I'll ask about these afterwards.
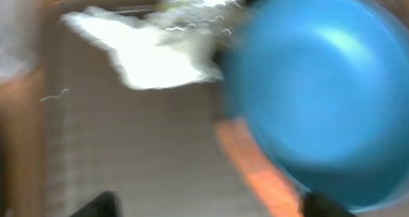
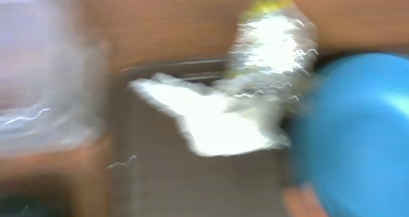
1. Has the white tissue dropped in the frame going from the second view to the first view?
no
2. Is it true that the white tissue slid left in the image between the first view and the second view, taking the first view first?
no
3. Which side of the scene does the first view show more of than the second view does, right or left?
right
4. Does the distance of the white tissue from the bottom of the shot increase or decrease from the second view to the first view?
increase
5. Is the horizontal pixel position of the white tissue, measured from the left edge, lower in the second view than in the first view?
no
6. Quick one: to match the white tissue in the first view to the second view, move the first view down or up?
down
